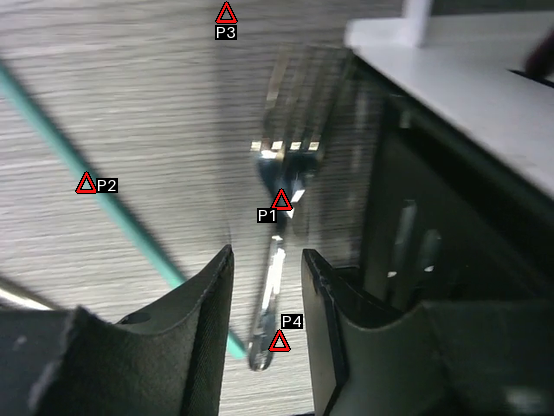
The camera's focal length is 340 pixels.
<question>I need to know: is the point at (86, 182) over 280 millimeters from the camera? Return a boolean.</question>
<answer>False</answer>
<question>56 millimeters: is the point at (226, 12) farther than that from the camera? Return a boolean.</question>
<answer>True</answer>
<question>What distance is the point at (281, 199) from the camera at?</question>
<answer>Looks like 143 millimeters.</answer>
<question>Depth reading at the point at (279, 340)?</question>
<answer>Somewhere near 201 millimeters.</answer>
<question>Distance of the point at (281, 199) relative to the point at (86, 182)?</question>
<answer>Best guess: 76 millimeters.</answer>
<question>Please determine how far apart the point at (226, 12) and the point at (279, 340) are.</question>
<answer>About 170 millimeters.</answer>
